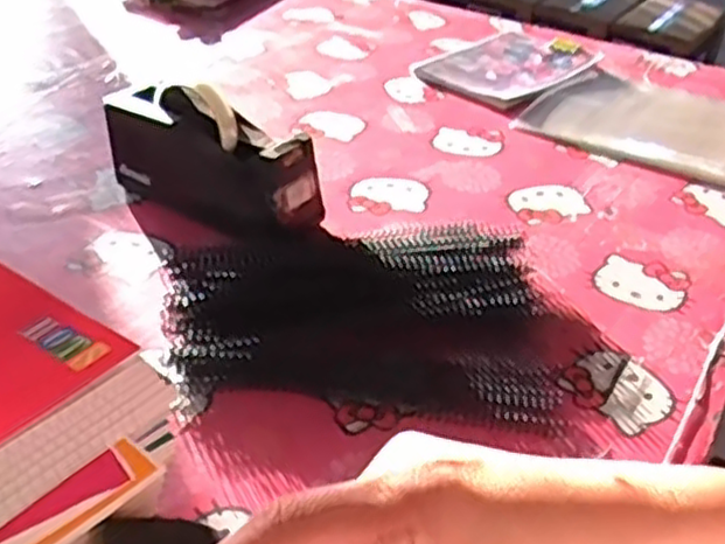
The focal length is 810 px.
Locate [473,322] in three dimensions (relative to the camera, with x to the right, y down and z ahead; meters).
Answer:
(0.086, 0.039, 0.621)

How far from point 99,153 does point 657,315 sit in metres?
0.572

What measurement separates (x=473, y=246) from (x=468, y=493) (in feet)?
1.571

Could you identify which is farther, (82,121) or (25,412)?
(82,121)

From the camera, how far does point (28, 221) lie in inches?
29.30

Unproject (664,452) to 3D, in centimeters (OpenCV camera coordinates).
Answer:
(20.8, 12.4, 54.6)

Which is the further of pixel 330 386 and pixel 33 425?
pixel 330 386

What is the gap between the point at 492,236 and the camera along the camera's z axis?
688 millimetres

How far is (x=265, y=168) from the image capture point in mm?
676

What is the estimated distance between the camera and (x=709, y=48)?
8.286ft

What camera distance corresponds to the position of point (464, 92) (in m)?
0.988

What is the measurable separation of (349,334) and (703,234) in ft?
1.255

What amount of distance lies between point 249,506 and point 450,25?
2.991 ft

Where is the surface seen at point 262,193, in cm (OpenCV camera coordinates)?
(-8.4, -6.6, 68.5)

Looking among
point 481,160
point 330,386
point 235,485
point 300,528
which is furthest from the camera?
point 481,160

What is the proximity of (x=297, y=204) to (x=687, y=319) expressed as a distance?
13.47 inches

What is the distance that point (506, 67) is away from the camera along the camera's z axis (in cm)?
106.3

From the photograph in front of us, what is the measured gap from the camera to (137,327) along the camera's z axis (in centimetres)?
61.9

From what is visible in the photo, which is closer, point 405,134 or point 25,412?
point 25,412

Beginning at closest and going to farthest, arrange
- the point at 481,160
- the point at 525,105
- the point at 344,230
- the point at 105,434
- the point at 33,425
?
1. the point at 33,425
2. the point at 105,434
3. the point at 344,230
4. the point at 481,160
5. the point at 525,105

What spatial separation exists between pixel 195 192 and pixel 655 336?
41.4 cm

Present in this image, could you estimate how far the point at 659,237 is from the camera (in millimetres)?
751

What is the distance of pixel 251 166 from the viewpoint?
68.1 cm
